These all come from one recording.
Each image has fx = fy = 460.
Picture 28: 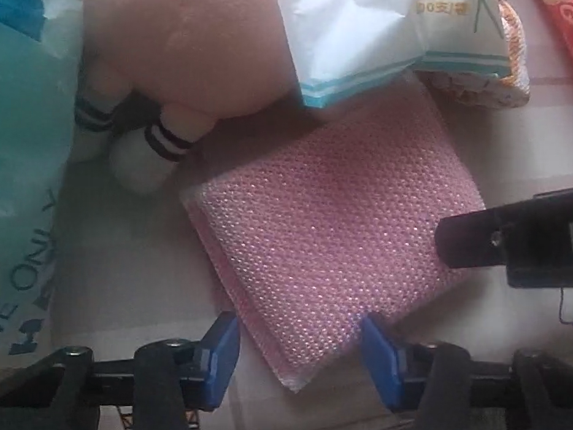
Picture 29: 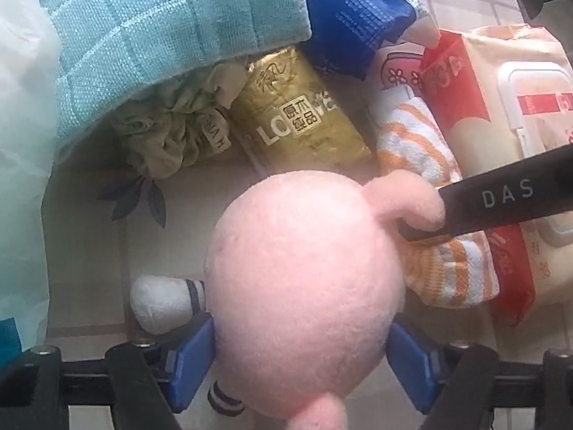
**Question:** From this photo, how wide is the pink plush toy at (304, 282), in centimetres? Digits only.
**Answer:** 6.0

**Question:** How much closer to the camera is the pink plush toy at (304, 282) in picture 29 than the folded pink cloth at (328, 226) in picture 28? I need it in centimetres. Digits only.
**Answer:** 5.2

